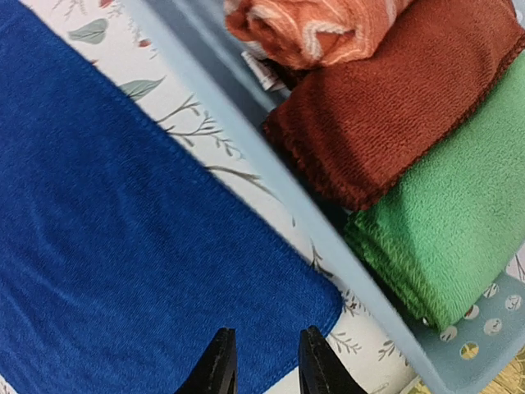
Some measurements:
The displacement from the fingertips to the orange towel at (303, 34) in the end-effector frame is 1.3 cm to the right, 10.1 cm up and 4.2 cm forward.
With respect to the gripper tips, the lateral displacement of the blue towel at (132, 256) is 7.5 cm to the left.
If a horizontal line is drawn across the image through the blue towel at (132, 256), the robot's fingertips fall below it.
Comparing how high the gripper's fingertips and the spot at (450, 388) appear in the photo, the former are higher.
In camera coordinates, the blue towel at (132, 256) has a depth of 14.2 cm.
